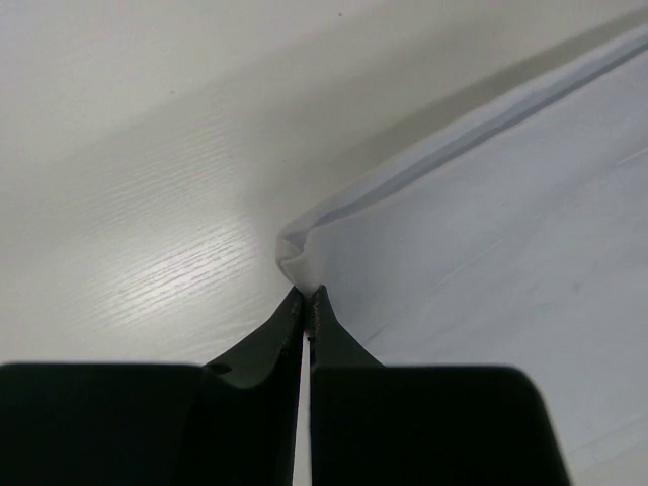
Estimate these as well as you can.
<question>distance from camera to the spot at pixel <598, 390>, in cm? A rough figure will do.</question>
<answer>Approx. 32 cm.</answer>
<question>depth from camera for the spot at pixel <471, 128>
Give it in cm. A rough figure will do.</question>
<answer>Approx. 27 cm.</answer>
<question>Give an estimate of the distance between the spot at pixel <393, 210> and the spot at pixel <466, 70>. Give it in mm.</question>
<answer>Approx. 114 mm.</answer>
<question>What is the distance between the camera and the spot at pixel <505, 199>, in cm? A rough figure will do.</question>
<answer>Approx. 28 cm.</answer>
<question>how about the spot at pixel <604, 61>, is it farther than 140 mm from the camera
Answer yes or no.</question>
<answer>Yes.</answer>
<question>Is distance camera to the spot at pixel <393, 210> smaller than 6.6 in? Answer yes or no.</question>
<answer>No.</answer>
